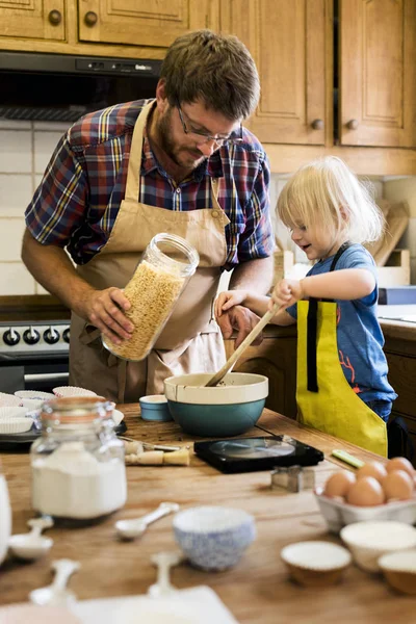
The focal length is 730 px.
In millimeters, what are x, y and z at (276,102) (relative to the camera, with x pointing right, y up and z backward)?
(265, 815, -2854)

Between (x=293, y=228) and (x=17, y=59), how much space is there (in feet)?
4.27

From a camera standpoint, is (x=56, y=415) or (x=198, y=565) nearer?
(x=198, y=565)

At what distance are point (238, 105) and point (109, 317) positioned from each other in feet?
1.51

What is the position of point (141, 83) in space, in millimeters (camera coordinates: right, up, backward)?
(-239, 825, -2650)

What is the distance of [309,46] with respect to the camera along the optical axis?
9.47ft

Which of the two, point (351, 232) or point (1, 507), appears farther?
point (351, 232)

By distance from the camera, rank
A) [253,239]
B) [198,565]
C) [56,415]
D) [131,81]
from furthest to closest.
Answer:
[131,81], [253,239], [56,415], [198,565]

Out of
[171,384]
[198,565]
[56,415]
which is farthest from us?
[171,384]

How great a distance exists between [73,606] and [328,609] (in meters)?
0.21

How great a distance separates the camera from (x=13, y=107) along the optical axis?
2668 mm

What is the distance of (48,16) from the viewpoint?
2.55 metres

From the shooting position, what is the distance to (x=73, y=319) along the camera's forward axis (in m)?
1.79

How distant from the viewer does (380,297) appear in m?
2.76

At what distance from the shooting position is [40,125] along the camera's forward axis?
2852 mm

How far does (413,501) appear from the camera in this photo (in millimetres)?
744

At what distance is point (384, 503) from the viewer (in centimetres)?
75

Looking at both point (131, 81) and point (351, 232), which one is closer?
point (351, 232)

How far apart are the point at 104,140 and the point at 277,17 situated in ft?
5.14

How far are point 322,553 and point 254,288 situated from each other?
110 centimetres

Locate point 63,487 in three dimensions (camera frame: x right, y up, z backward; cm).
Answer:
(-15, -18, -77)

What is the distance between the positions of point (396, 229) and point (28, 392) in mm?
2186

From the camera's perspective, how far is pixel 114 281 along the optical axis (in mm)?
1637
